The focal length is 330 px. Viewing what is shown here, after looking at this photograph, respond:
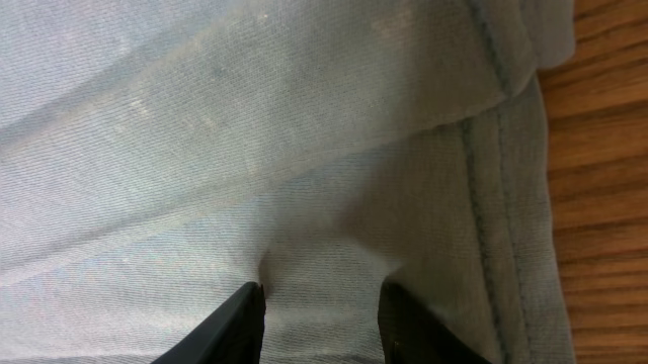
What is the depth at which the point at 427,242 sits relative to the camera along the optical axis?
0.085m

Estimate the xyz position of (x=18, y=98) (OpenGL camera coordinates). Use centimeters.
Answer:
(-8.9, 2.4, -9.6)

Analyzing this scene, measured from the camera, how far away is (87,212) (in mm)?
104

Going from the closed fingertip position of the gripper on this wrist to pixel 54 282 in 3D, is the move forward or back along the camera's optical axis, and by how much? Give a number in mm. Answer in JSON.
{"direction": "forward", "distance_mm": 27}

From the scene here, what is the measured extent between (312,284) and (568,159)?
0.073 meters

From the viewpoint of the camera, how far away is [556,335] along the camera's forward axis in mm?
91

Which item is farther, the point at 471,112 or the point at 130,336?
the point at 130,336

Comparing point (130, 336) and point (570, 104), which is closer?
point (570, 104)

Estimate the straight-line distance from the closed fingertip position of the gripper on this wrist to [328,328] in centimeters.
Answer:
1.4

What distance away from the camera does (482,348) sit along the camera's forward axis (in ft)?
0.312

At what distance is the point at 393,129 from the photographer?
0.258 feet

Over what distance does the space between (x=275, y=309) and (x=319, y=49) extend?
0.077 metres

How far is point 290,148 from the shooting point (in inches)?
3.31

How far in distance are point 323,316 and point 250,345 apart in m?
0.026

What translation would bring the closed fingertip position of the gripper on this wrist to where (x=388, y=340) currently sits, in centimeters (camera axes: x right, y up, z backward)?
(1.8, -0.8, 0.8)

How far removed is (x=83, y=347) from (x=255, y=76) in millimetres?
134

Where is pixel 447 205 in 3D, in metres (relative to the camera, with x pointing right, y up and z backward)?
(0.031, -0.006, -0.082)

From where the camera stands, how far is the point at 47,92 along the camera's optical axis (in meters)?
0.093

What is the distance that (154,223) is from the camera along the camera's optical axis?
0.102 meters

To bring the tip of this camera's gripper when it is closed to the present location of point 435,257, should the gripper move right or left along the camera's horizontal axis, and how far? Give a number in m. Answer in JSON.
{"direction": "right", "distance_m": 0.030}

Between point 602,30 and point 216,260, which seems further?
point 216,260

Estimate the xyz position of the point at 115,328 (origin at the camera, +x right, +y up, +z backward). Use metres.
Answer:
(-0.078, -0.056, -0.123)

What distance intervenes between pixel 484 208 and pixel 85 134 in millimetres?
111

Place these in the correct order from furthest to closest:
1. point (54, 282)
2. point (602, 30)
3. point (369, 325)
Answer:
point (54, 282)
point (369, 325)
point (602, 30)

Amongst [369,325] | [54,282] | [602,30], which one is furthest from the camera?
[54,282]

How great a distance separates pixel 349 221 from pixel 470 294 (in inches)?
1.52

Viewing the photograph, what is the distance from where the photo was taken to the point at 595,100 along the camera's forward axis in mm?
69
